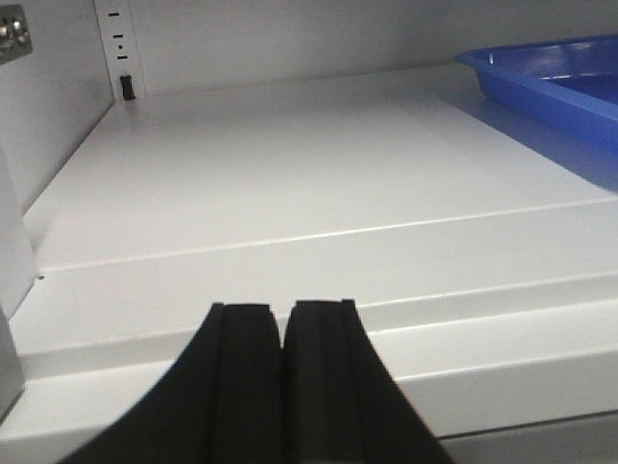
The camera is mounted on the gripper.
viewer distance to the spot at x=237, y=239 = 25.3 cm
the spot at x=62, y=78 camera depth = 38.0 cm
the spot at x=12, y=430 compared to the spot at x=276, y=305, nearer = the spot at x=12, y=430
